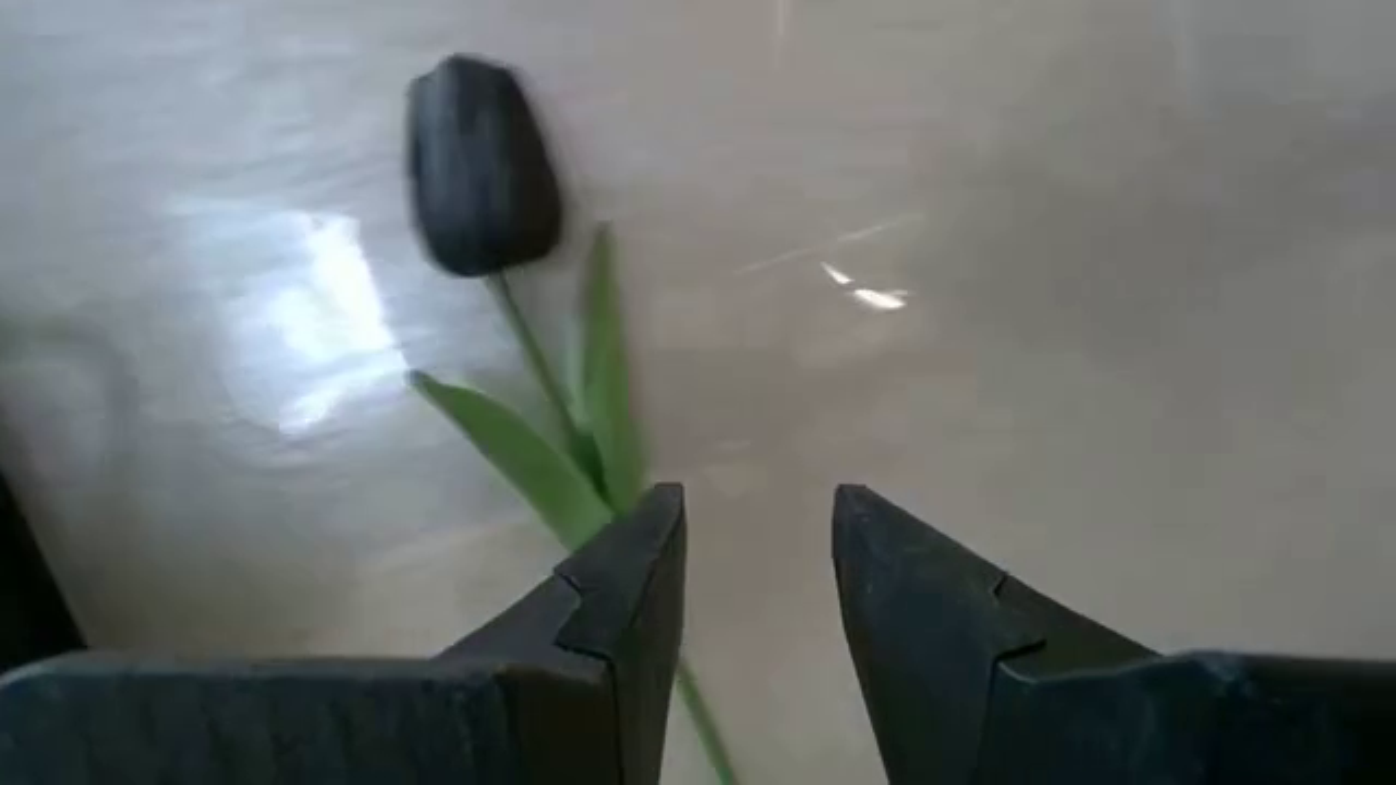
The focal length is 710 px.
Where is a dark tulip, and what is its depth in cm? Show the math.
Location: (487, 199)
Opposite edges: (442, 63), (507, 267)
Apparent size = √((507 - 442)² + (267 - 63)²) = 214 px
Actual size ≈ 4.6 cm
Depth = focal length · actual size / apparent size = 710 · 4.6 / 214 = 15.3 cm
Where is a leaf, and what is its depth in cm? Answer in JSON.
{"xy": [535, 467], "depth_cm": 18.1}
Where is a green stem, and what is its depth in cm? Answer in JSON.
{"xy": [701, 722], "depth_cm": 20.3}
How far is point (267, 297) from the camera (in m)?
0.170
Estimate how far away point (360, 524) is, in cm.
18.0
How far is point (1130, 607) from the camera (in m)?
0.222
